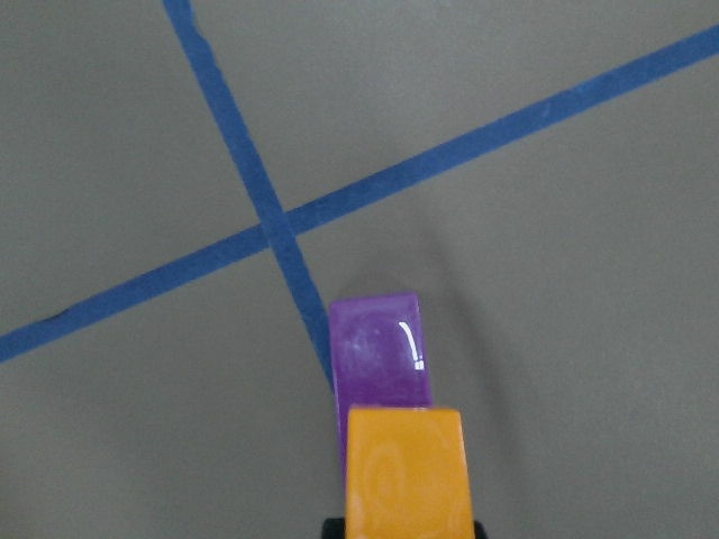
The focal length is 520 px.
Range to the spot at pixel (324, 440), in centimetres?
It's about 20.0 cm away.
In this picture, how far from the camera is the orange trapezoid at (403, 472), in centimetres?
I'd estimate 13.2 cm.
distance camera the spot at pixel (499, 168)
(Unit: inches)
That's 7.7 in.
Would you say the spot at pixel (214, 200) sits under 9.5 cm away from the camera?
nope
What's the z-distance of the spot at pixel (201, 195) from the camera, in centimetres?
20.1 cm, roughly.
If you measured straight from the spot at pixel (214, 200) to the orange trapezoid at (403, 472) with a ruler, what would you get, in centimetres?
~12.4 cm
